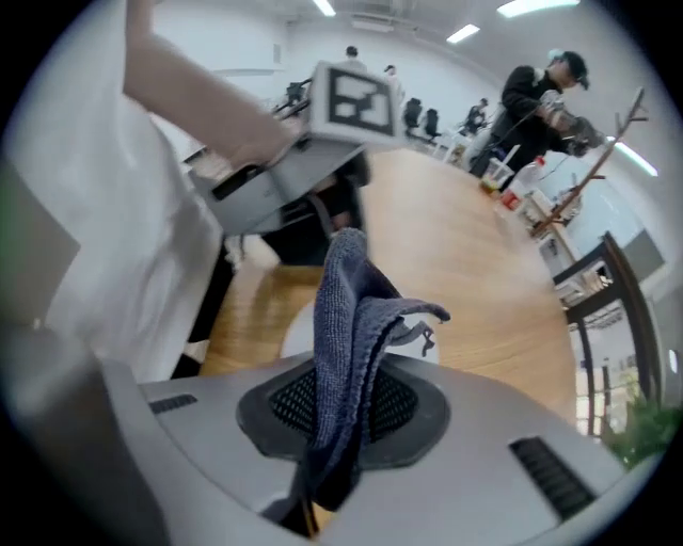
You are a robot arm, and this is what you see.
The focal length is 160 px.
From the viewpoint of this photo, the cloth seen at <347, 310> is 85 millimeters away.
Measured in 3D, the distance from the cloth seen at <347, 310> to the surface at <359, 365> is 29 millimeters.
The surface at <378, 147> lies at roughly 92 millimeters from the camera.
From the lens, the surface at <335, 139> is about 76 millimeters away.
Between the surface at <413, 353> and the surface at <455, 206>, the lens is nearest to the surface at <413, 353>.
